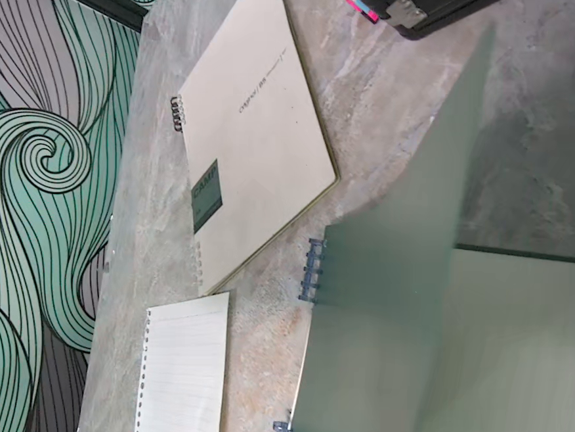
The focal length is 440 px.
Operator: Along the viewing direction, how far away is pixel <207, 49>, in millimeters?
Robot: roughly 523 mm
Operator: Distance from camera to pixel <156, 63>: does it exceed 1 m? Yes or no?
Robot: no
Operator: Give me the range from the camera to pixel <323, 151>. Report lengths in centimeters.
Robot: roughly 34.1 cm
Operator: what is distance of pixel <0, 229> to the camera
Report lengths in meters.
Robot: roughly 0.628 m
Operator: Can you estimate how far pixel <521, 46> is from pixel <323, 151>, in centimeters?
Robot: roughly 14.2 cm
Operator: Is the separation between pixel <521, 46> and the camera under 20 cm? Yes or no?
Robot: no
